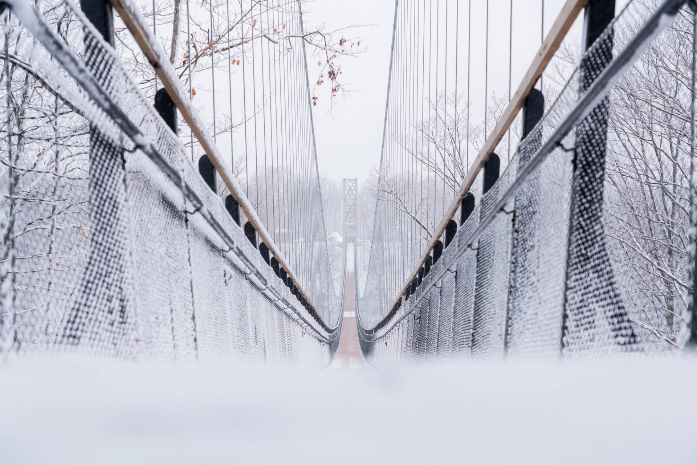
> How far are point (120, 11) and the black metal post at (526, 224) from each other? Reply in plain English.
Close to 1.94m.
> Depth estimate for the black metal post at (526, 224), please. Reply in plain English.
2.08m.
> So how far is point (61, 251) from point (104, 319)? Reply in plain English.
Just about 0.33m.
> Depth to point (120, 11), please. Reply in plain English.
Its depth is about 1.97m.
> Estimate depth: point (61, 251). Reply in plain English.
1.91m.
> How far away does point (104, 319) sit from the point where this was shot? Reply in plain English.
It's 1.90m away.
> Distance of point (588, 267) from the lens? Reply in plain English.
I'd say 1.96m.
